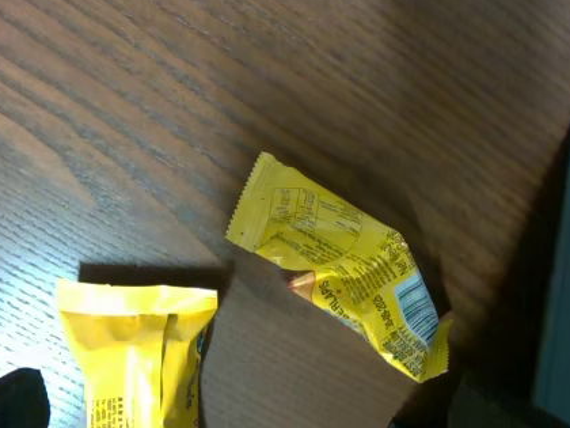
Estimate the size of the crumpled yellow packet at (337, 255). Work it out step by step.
Real span ≈ 10.3 cm
Edges: (246, 186), (447, 339)
Span in the image = √((447 - 246)² + (339 - 186)²) = 253 px
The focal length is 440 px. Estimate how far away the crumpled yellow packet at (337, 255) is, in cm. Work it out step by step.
Distance from the camera = focal length · real span / span in the image = 440 · 10.3 / 253 = 17.9 cm
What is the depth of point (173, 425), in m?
0.176
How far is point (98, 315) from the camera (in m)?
0.177
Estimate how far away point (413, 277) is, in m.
0.174
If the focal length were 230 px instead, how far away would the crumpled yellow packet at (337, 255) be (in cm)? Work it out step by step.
Distance from the camera = focal length · real span / span in the image = 230 · 10.3 / 253 = 9.4 cm
